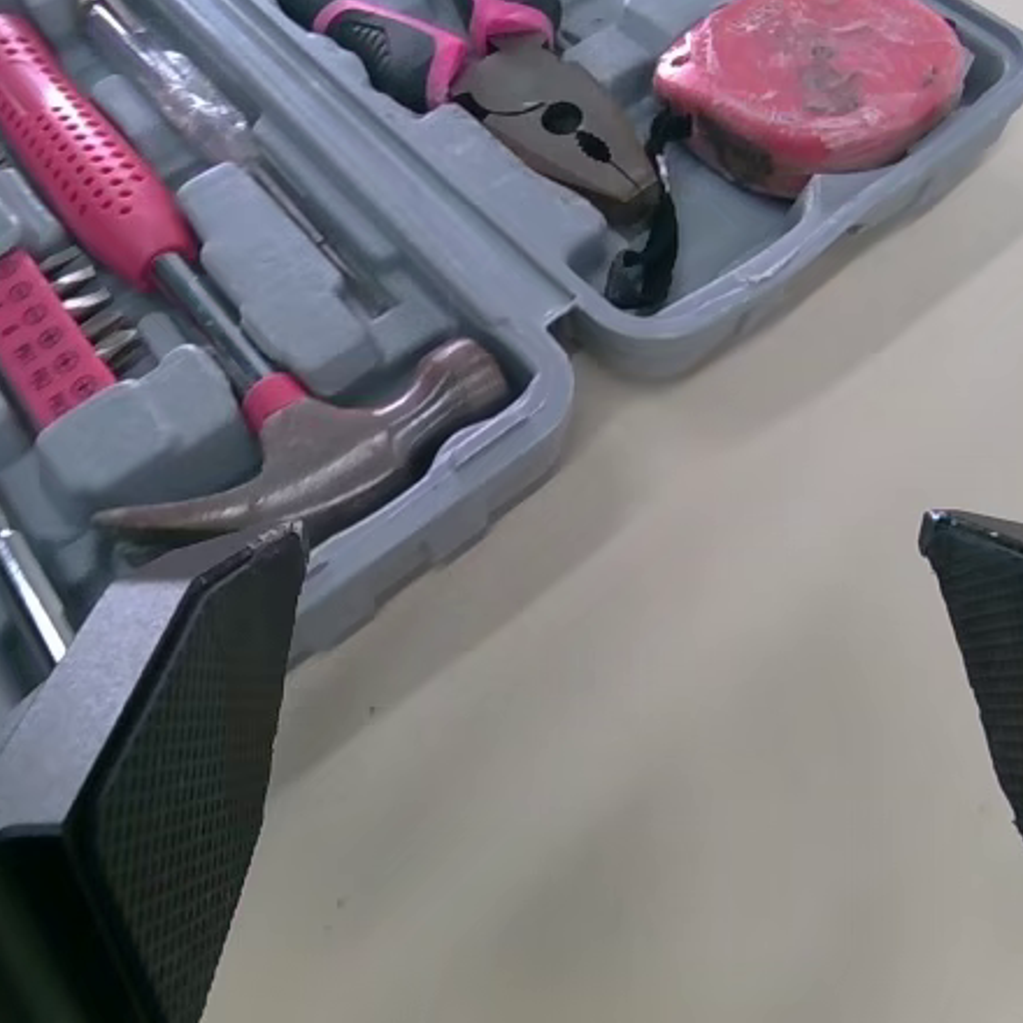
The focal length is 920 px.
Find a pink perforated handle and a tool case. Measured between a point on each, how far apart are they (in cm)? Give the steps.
Pink perforated handle: pixel (96, 180), depth: about 19.9 cm
Tool case: pixel (484, 254), depth: about 18.3 cm
Difference across the image: about 8.8 cm
Depth difference = 19.9 - 18.3 = 1.6 cm
Distance = sqrt(difference across the image^2 + depth difference^2) = sqrt(8.8^2 + 1.6^2) = 8.9 cm
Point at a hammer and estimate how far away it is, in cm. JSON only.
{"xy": [333, 463], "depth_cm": 16.3}
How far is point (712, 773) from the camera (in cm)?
14.5
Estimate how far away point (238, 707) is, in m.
0.08
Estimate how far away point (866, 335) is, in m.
0.19
